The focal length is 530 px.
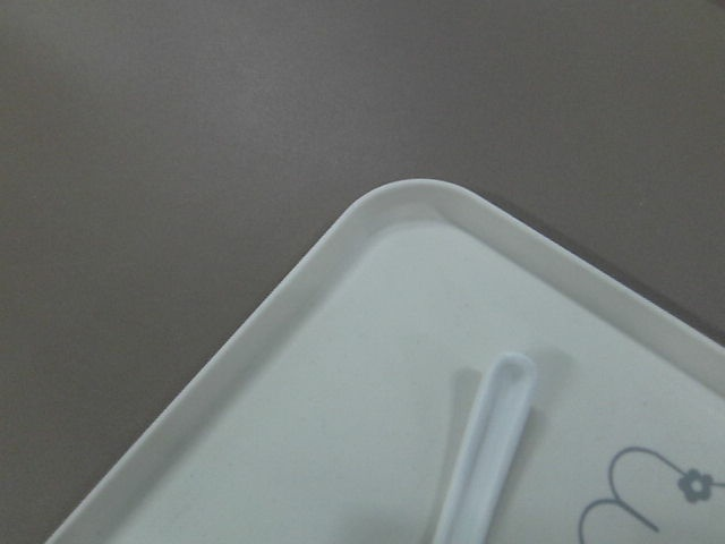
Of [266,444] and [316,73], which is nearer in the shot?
[266,444]

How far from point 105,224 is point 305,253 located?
0.08m

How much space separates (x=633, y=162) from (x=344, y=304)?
0.424 feet

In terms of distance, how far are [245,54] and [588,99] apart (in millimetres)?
153

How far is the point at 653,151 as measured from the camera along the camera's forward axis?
0.21 m

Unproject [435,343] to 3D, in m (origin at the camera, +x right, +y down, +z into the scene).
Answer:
(0.026, 0.024, 0.185)

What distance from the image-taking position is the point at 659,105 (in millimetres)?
221

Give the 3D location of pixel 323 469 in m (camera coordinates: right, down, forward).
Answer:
(-0.013, 0.064, 0.172)

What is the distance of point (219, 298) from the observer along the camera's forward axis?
0.20 m

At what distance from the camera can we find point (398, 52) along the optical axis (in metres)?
0.24

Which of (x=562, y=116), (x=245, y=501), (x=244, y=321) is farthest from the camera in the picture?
(x=562, y=116)

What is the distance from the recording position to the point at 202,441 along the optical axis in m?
0.18

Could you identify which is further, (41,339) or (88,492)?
(41,339)

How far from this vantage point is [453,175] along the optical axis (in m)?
0.21

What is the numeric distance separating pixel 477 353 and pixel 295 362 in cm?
6.4

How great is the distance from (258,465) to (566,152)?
167mm

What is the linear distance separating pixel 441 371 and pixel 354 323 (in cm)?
3.5

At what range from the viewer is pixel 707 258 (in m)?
0.19

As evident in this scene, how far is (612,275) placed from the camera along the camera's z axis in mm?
193

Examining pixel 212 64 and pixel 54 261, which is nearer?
pixel 54 261

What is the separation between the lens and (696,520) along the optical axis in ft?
0.53

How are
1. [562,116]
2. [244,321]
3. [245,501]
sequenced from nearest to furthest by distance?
[245,501]
[244,321]
[562,116]

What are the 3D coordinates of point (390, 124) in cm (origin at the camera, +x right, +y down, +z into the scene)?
(1.2, -6.4, 22.4)
